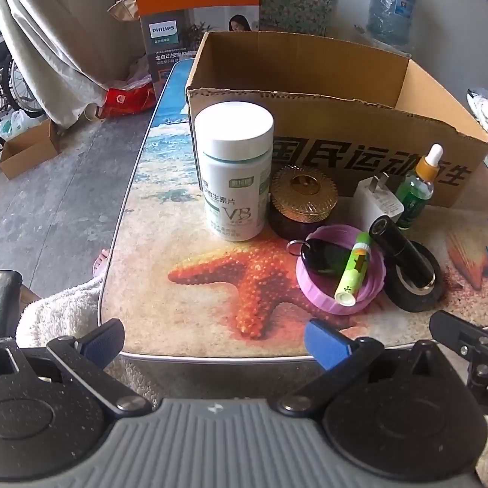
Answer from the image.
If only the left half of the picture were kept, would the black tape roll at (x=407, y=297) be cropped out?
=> Yes
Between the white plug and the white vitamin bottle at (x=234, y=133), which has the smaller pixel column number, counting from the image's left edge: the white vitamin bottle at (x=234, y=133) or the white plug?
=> The white vitamin bottle
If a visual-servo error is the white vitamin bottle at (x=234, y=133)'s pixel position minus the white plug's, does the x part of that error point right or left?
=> Left
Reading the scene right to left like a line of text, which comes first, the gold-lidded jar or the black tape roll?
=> The black tape roll
